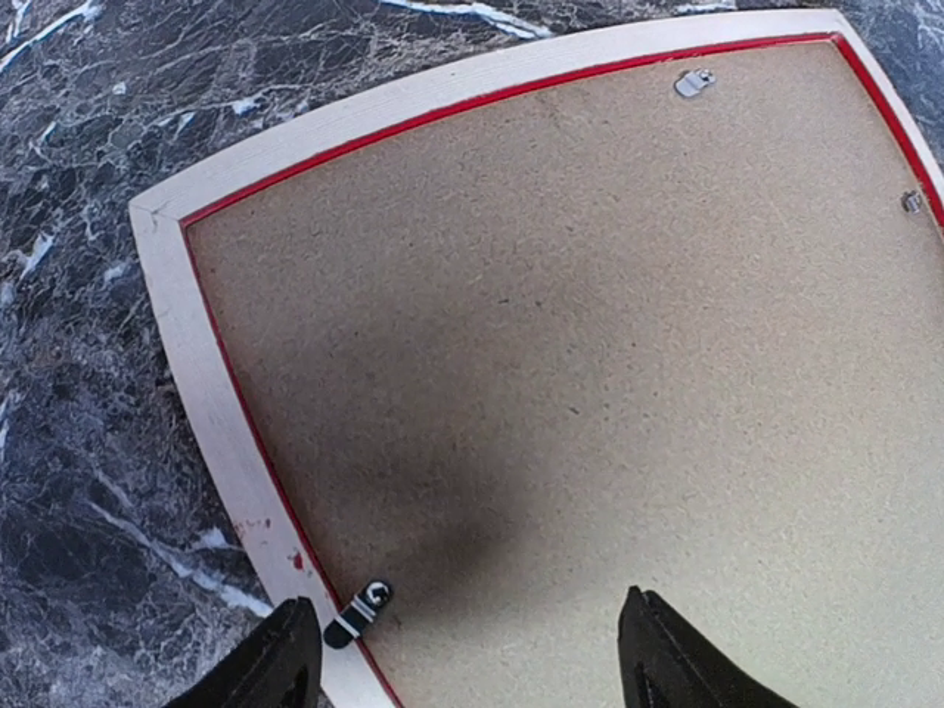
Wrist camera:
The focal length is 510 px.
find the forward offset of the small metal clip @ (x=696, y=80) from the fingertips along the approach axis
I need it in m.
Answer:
0.120 m
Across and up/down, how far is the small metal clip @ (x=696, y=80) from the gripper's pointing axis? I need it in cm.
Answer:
8.5 cm to the right, then 11.8 cm up
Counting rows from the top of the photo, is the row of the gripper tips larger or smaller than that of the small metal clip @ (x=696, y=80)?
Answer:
larger
